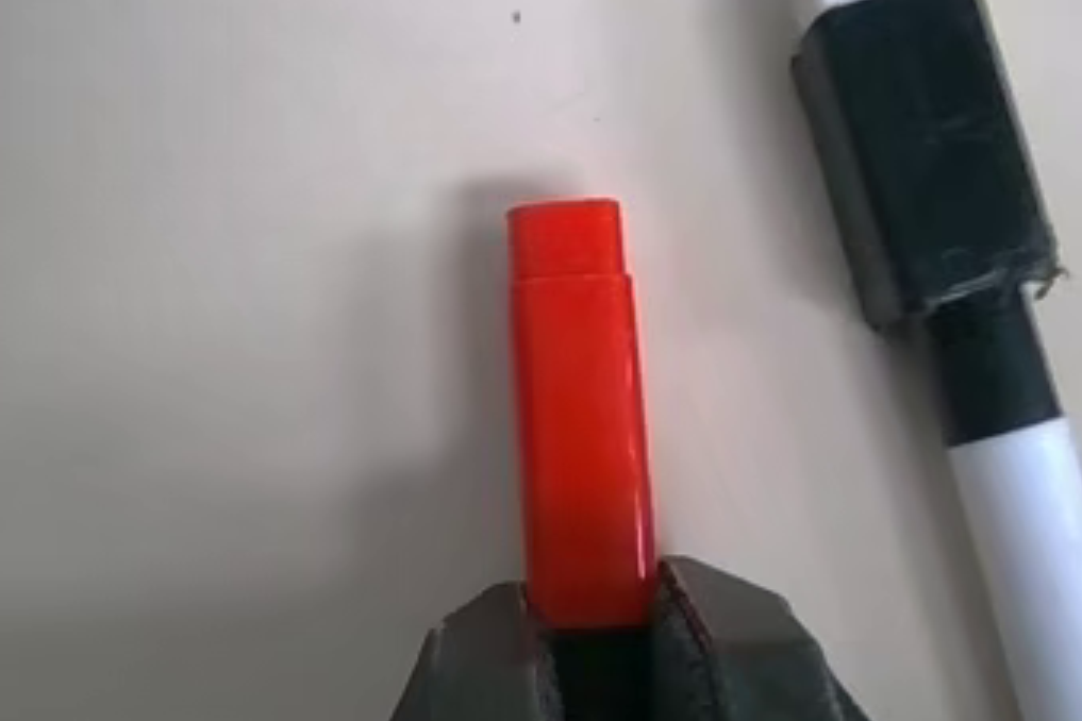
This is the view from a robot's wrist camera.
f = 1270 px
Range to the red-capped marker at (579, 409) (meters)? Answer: Maybe 0.098 m.
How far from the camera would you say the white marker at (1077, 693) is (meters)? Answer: 0.098 m, roughly.
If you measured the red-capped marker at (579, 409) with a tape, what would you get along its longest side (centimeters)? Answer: 3.4 cm or so.
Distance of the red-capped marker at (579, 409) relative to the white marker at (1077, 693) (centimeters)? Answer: It's about 4.5 cm.
